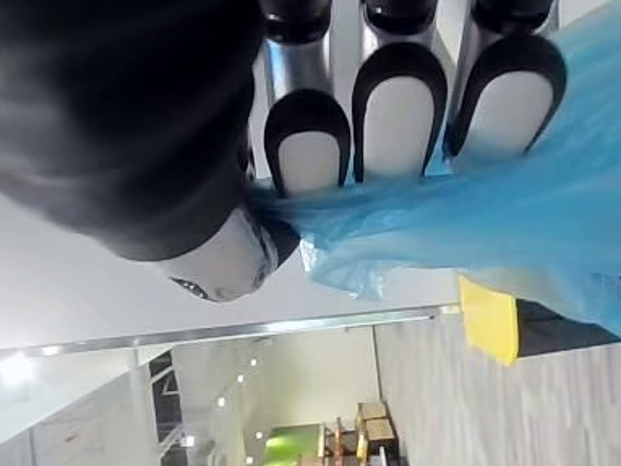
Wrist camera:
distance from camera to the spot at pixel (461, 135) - 0.10 m
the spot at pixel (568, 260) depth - 0.12 m
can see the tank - no
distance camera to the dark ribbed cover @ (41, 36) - 0.05 m
